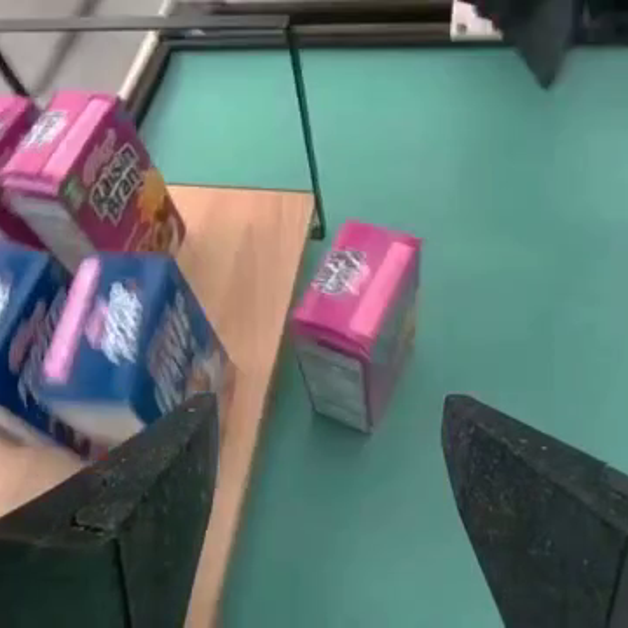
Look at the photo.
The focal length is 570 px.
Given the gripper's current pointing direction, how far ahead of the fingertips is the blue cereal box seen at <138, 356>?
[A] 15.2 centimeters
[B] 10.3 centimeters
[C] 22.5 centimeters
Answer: B
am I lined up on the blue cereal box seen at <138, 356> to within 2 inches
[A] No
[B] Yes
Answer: A
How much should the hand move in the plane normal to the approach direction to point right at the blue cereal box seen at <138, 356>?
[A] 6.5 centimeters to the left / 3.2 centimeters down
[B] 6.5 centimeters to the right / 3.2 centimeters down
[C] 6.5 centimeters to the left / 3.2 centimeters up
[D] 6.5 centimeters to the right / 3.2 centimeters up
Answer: A
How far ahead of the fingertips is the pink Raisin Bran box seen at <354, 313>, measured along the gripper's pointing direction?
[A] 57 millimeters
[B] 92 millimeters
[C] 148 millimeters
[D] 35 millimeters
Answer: C
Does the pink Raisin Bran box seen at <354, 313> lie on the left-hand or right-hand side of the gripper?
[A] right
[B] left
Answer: A
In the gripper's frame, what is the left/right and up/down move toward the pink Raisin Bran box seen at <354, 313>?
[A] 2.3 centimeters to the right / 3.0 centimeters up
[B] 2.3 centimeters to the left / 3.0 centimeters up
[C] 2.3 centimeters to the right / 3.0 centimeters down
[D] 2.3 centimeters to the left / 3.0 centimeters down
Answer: C
